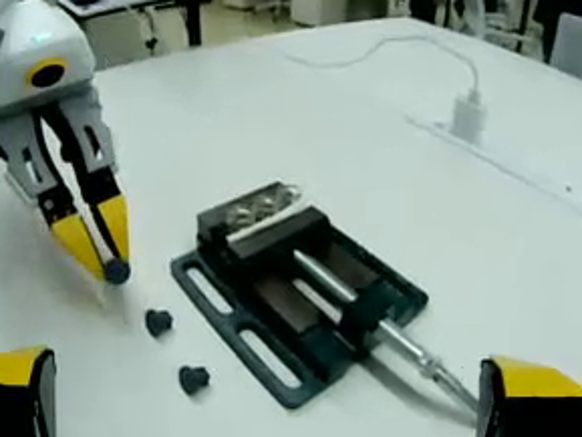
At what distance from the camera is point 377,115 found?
0.568 m

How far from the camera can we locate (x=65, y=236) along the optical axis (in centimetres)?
24.5

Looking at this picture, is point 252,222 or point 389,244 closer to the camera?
point 252,222

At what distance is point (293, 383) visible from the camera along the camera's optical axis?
25.5 centimetres

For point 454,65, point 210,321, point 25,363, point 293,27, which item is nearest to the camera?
point 25,363

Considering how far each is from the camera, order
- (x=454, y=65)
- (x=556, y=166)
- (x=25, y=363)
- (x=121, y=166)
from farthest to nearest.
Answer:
(x=454, y=65) > (x=556, y=166) > (x=121, y=166) > (x=25, y=363)

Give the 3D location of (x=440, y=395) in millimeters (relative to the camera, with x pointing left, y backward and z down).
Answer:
(-97, -250, 117)

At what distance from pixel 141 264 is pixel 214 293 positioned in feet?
0.216

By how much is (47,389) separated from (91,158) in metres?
0.178

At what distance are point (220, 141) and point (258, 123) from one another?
6.6 cm

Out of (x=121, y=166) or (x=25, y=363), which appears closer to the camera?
(x=25, y=363)

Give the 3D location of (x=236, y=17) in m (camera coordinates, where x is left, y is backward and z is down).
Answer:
(0.567, -4.205, -2.153)

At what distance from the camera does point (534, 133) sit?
56.4cm

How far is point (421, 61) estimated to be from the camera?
786 mm

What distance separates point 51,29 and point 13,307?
206 mm

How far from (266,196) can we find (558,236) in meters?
0.301

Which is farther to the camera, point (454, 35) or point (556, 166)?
point (454, 35)

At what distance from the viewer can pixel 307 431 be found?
0.756 ft

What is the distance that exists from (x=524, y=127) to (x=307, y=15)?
3.748 m

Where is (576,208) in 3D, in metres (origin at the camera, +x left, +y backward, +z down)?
(-0.334, -0.420, 0.001)

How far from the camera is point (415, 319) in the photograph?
0.991ft

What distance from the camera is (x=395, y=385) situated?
0.257 meters

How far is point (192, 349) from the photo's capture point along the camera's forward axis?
27.0 centimetres
